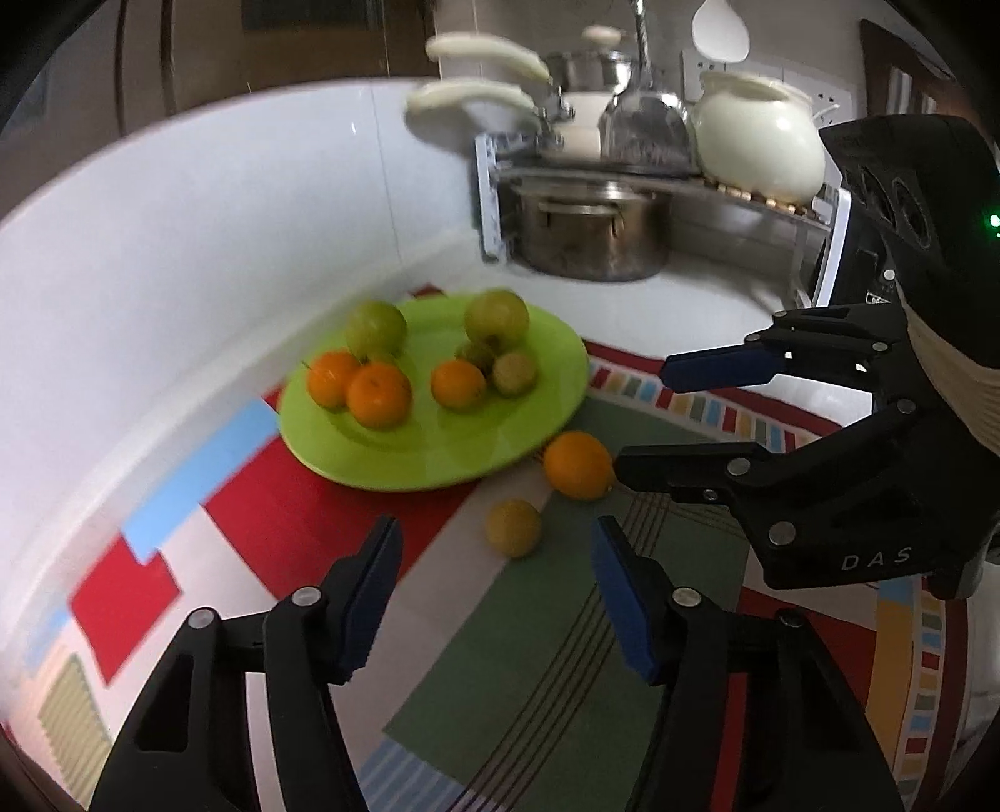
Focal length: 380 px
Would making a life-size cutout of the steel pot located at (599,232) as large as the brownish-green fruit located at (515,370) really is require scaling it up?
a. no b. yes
a
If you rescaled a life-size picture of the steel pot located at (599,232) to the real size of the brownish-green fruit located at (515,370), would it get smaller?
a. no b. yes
b
